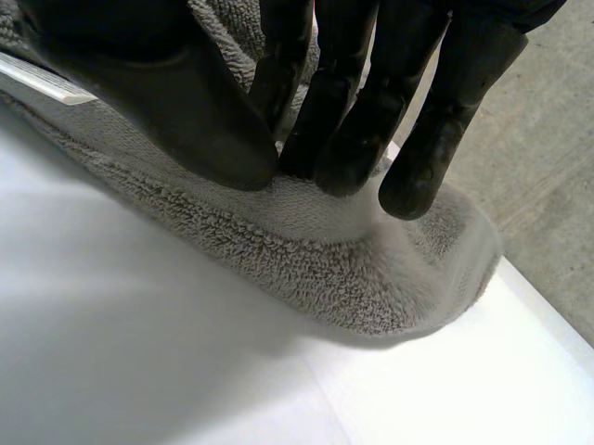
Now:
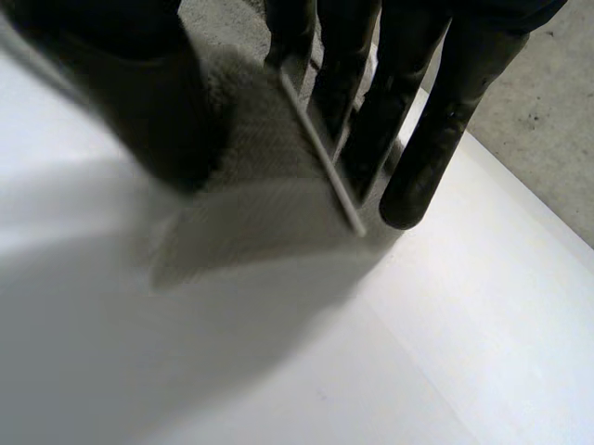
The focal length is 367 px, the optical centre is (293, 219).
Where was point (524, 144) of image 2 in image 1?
out of view
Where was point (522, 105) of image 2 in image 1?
out of view
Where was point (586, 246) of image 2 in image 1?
out of view
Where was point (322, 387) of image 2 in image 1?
out of view
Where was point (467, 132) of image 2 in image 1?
[562, 318]
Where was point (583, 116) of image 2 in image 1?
out of view
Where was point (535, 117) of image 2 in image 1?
out of view
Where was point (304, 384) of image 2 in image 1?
out of view
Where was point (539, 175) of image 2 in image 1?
out of view
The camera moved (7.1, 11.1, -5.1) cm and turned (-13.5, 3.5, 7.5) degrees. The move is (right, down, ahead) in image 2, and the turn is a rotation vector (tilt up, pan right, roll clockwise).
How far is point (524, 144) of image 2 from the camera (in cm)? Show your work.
Match in image 1: out of view, so can't triangulate
Estimated depth ≈ 56.4 cm
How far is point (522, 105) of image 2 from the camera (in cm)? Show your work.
Match in image 1: out of view, so can't triangulate
Estimated depth ≈ 55.6 cm
